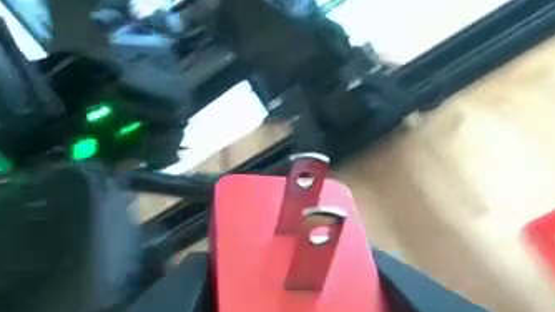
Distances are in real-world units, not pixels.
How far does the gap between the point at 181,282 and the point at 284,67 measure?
0.43 metres

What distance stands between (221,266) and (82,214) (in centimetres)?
6.5

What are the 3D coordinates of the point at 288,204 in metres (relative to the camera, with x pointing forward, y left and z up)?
(0.096, -0.002, -0.009)

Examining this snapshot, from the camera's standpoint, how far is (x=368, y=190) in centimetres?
50.7

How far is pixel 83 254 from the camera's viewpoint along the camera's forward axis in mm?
133

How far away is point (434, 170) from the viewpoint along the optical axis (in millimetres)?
478

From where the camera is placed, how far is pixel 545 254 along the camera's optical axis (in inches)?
11.48

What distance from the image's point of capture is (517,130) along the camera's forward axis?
1.514 feet

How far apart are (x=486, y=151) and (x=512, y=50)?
0.458 ft

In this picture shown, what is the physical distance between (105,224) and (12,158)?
47 mm

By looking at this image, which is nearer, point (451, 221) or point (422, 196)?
point (451, 221)

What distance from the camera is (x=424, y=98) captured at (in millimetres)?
552

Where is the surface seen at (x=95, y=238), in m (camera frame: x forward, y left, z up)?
(0.134, 0.047, -0.021)

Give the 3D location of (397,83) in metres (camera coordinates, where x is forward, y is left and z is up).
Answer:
(0.580, -0.126, 0.076)

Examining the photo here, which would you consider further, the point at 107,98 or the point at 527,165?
the point at 527,165

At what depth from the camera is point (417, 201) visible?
456 millimetres

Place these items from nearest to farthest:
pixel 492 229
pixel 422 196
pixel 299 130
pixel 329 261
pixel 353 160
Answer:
pixel 329 261, pixel 492 229, pixel 422 196, pixel 353 160, pixel 299 130

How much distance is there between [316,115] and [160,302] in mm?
507

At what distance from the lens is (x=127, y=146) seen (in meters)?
0.27

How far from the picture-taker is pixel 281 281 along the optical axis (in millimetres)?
87

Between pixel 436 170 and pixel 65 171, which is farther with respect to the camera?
pixel 436 170

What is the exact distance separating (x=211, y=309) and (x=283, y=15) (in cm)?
41.6

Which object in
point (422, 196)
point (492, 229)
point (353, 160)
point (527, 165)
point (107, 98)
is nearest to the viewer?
point (107, 98)
